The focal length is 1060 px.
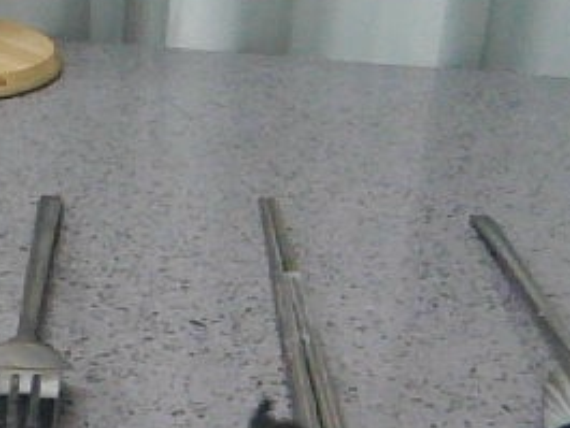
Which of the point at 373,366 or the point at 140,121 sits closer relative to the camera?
the point at 373,366

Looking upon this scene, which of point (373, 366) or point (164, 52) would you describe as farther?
point (164, 52)

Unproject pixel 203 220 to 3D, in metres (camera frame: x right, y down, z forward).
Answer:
(-0.033, 0.003, 0.422)

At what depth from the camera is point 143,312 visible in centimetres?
34.7

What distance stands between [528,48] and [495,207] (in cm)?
25.9

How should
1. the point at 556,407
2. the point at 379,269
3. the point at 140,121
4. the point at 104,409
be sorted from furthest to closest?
the point at 140,121 > the point at 379,269 > the point at 556,407 > the point at 104,409

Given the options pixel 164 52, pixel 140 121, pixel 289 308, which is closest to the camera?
pixel 289 308

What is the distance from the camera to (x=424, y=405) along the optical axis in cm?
31.4

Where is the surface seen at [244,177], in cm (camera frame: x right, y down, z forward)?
(-1.8, -1.6, 47.0)

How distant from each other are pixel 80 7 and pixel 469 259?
0.357 metres

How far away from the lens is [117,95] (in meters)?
0.559

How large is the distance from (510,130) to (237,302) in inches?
10.44

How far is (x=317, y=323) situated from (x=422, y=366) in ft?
0.127

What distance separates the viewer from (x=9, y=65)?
0.549 m

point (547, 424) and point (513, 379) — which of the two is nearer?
point (547, 424)

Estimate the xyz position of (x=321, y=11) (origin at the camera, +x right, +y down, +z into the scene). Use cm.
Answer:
(2.3, -13.0, 68.2)

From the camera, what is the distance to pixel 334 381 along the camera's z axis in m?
0.321

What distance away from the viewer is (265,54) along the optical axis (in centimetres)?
68.3

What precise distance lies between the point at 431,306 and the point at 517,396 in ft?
0.190

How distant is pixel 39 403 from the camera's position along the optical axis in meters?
0.277

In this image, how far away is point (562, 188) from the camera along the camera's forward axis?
50.0 cm

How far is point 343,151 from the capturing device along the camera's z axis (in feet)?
1.696
